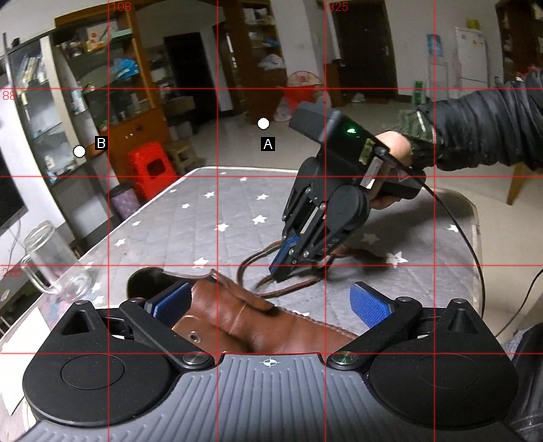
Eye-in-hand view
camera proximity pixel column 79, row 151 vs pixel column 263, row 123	Pixel column 79, row 151.
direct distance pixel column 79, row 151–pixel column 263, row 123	2.85 meters.
